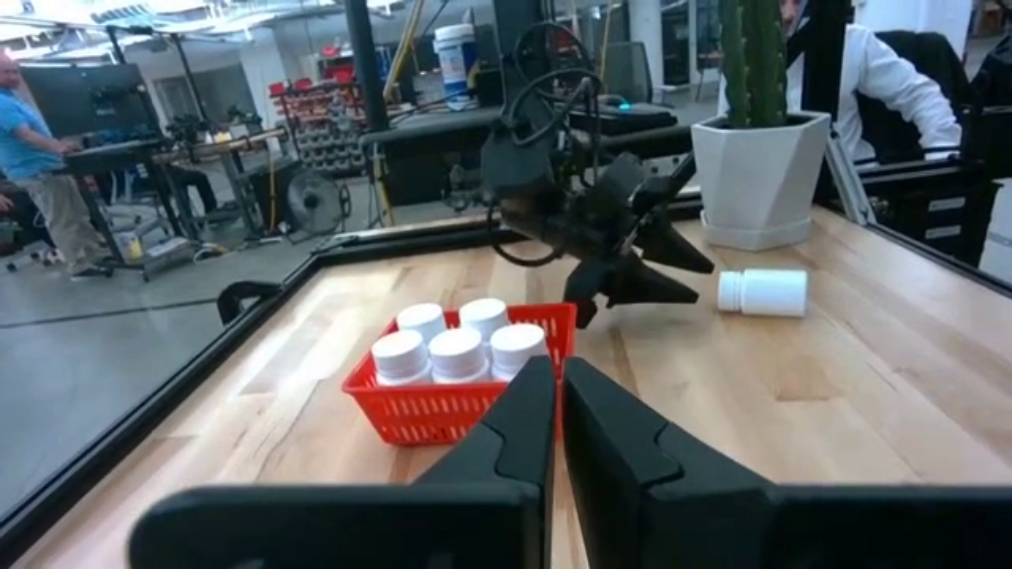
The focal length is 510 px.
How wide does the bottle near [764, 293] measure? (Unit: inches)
1.5 inches
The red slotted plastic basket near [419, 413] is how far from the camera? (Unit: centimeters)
33.4 centimeters
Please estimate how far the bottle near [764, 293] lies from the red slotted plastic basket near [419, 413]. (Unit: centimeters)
29.5 centimeters
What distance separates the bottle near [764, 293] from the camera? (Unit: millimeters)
424 millimeters
